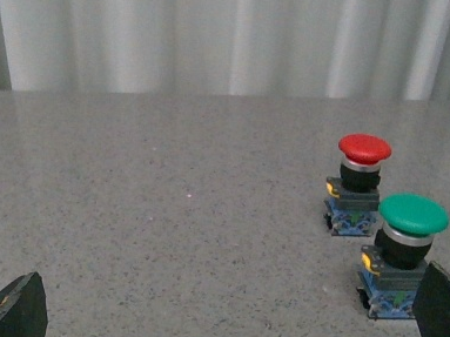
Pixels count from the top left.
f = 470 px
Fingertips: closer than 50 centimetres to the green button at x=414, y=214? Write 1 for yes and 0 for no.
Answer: 1
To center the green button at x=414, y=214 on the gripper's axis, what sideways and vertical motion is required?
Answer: 12.8 centimetres to the right / 8.1 centimetres down
